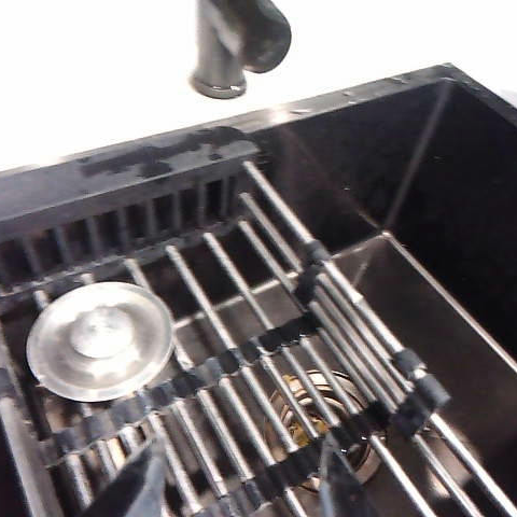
For my lab report, what is the width of the round silver lid? Use m.
0.086 meters.

Check which of the drain and the round silver lid is farther from the camera.
The drain.

